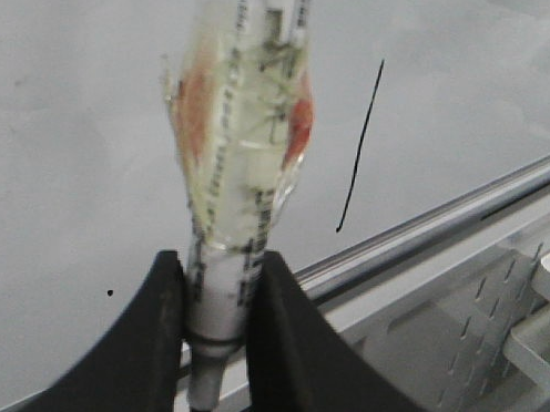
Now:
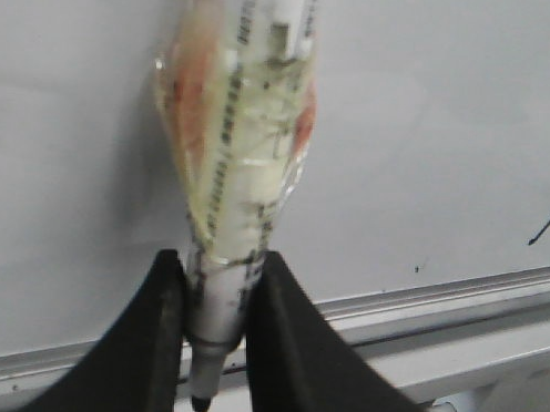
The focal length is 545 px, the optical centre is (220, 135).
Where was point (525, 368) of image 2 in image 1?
[385, 316]
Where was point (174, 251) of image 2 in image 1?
on the gripper
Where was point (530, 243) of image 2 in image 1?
[338, 229]
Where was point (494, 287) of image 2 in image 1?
[326, 267]
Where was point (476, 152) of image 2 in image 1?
hidden
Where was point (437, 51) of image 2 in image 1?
hidden
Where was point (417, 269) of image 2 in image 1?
hidden
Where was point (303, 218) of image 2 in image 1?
hidden
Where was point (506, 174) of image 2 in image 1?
[294, 192]
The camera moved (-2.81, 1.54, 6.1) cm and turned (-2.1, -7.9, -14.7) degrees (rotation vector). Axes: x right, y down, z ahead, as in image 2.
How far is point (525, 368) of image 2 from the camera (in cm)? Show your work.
In image 1: (385, 316)
Lens distortion: small
Without the rotation = (385, 316) rotated by (2.1, 7.9, 14.7) degrees = (416, 349)
Shift in x = 416 − 525 = -109 px
Pixels from centre = 416 − 220 = 196 px
Depth = (focal length × move right − pixels from centre × move ahead) / shift = (545 × (-2.81) − 196 × 6.1) / (-109) = (-1531.45 − 1195.6) / (-109) = -2727.05 / (-109) = 25.0 cm
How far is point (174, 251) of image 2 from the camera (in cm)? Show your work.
In image 1: it moves with the camera, so can't triangulate
Depth ≈ 11.1 cm
